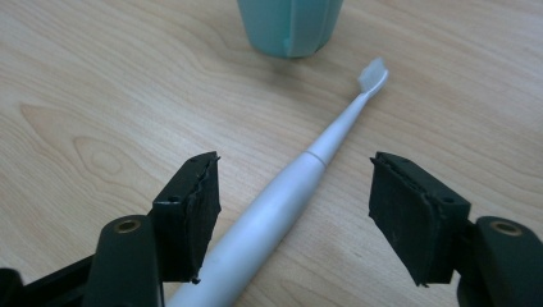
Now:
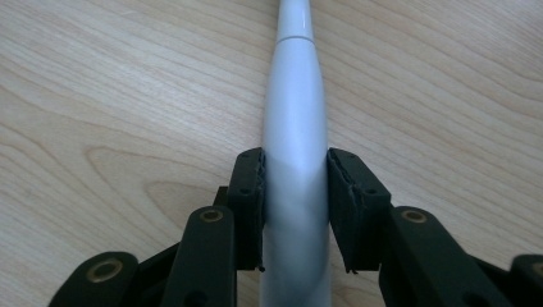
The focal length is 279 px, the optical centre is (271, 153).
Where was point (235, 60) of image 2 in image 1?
[289, 154]
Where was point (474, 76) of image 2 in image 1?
[478, 171]
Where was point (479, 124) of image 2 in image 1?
[485, 210]
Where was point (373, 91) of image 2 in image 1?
hidden
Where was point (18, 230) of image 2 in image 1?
hidden
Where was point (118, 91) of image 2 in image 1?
hidden
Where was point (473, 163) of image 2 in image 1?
hidden
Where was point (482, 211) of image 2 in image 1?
hidden
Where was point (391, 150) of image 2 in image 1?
hidden
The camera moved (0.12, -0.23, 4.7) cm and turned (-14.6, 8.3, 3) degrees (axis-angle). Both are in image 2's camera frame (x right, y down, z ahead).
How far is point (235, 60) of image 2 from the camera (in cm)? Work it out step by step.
In image 1: (289, 154)
Lens distortion: small
Without the rotation = (289, 154) rotated by (14.6, -8.3, -3) degrees = (246, 81)
Shift in y = 81 - 60 = 21 px
Pixels from centre = 81 - 153 = -72 px
Depth = (focal length * move down - pixels from centre * move ahead) / shift = (279 * (-0.23) - (-72) * 4.7) / 21 = (-64.17 - (-338.4)) / 21 = 274.23 / 21 = 13.1 cm
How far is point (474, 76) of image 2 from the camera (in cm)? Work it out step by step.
In image 1: (478, 171)
Lens distortion: small
Without the rotation = (478, 171) rotated by (14.6, -8.3, -3) degrees = (423, 92)
Shift in x = 423 - 474 = -51 px
Pixels from centre = 423 - 271 = 152 px
Depth = (focal length * move right - pixels from centre * move ahead) / shift = (279 * 0.12 - 152 * 4.7) / (-51) = (33.48 - 714.4) / (-51) = -680.92 / (-51) = 13.4 cm
